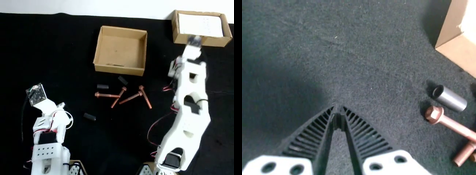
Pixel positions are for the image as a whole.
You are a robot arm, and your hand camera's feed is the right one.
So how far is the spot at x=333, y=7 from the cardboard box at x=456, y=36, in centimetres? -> 13.1 centimetres
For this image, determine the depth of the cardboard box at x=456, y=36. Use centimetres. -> 17.3 centimetres
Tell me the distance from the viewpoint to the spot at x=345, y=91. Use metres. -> 0.151 metres
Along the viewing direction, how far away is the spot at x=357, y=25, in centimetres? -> 17.5 centimetres
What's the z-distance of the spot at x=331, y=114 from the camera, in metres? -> 0.114 metres
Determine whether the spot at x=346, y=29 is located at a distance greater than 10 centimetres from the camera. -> yes
